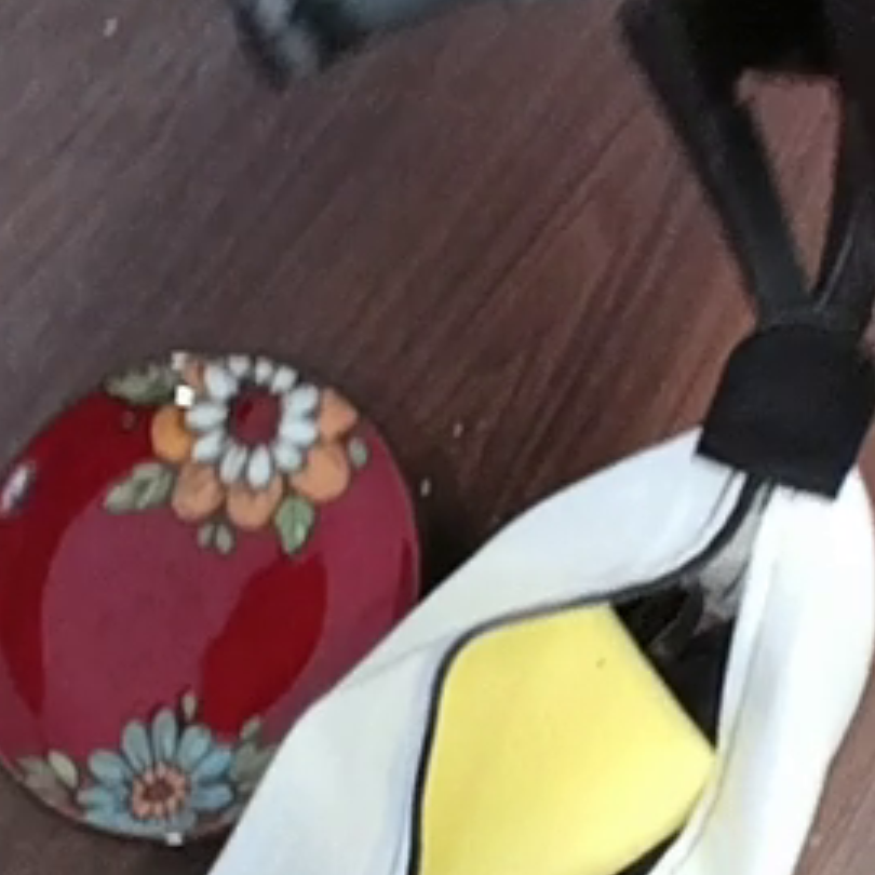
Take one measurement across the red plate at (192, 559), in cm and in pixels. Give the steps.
True size ~ 15.5 cm
Edges: (14, 769), (331, 393)
Apparent size = sqrt((331 - 14)**2 + (769 - 393)**2) = 492 px
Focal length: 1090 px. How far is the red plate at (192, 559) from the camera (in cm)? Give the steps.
Depth = focal length * true size / apparent size = 1090 * 15.5 / 492 = 34.3 cm
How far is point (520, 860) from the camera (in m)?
0.220
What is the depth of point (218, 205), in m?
0.411
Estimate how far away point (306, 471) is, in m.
0.343
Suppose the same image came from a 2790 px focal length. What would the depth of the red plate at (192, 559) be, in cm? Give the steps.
Depth = focal length * true size / apparent size = 2790 * 15.5 / 492 = 87.9 cm
